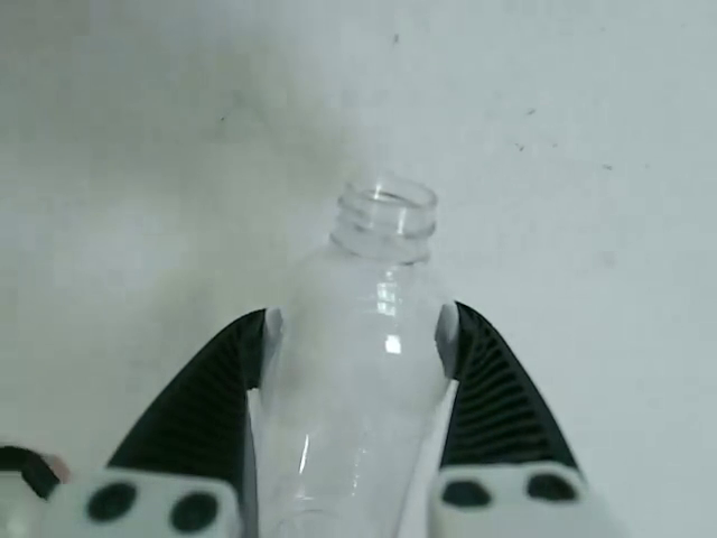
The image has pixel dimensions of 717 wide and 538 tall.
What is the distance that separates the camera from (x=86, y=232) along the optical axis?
0.530 feet

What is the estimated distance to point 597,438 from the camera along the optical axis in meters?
0.195

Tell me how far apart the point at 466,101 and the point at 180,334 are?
4.77 inches

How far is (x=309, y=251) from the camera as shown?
6.50 inches

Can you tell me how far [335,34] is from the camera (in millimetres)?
146

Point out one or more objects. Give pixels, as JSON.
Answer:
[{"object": "clear bottle", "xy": [370, 280]}]

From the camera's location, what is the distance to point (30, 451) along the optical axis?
0.618 ft

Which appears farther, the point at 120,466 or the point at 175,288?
the point at 175,288

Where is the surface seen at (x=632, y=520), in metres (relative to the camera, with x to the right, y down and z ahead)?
(0.108, 0.104, 0.209)

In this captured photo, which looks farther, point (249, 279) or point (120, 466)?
point (249, 279)

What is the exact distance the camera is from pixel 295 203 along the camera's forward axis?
161mm

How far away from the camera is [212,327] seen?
17.4 centimetres

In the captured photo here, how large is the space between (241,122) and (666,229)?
14.1 centimetres

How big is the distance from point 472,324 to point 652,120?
0.303 feet

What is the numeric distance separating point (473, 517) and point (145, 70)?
0.143 metres

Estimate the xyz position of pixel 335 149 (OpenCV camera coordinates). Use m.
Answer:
(-0.011, -0.037, 0.156)

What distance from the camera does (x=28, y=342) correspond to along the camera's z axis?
17.4 centimetres
